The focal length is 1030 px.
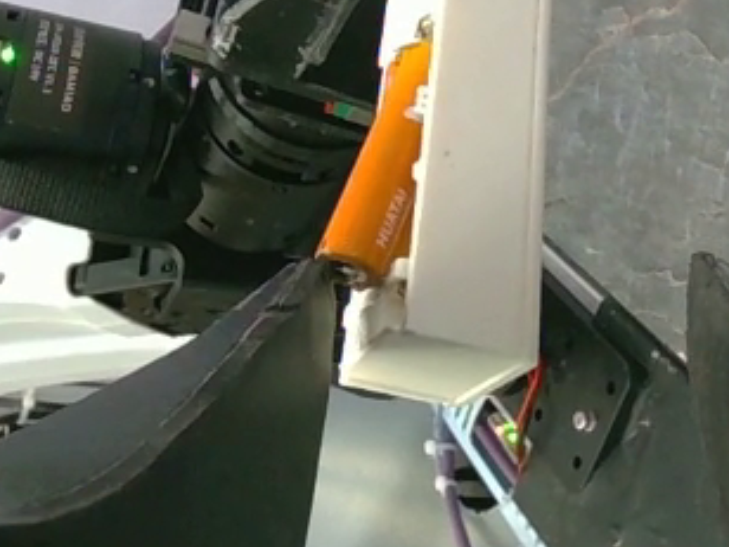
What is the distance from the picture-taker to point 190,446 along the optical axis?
0.089 m

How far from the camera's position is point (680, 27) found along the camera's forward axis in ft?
1.538

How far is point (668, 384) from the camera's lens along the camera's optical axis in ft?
1.446

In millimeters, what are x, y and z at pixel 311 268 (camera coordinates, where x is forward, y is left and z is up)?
(141, 7, 1)

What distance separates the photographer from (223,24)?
23.0cm

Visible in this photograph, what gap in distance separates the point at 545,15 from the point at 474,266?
0.162ft

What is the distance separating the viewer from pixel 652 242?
46.6cm

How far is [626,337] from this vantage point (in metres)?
0.470

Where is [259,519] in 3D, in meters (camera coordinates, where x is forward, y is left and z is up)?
(0.111, 0.010, -0.025)

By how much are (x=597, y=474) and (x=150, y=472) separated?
16.32 inches

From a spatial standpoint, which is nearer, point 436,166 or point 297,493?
point 297,493

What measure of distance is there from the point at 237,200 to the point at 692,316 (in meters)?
0.221

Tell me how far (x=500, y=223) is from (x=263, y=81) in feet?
0.352

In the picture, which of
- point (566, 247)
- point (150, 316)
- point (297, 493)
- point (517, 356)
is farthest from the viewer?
point (566, 247)

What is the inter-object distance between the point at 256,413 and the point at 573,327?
0.402 meters

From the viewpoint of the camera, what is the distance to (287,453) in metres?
0.122

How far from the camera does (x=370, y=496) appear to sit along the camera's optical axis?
0.676 metres

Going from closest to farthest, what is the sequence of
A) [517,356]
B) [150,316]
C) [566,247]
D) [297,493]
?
[297,493], [517,356], [150,316], [566,247]

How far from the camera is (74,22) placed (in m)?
0.324

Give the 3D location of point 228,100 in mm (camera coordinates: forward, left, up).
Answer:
(299, 38, 50)

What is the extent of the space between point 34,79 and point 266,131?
0.075 metres
